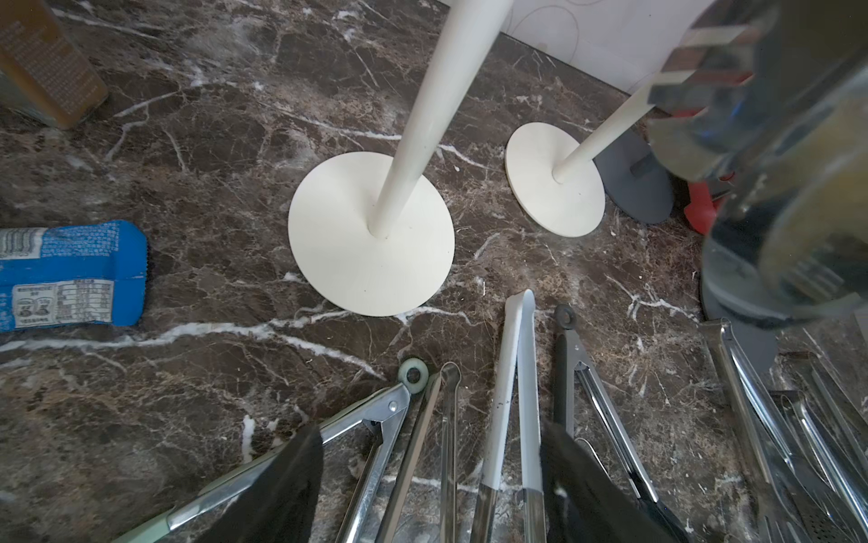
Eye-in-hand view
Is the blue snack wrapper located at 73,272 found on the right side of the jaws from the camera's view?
Nope

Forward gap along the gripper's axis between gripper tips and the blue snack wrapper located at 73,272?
92 millimetres

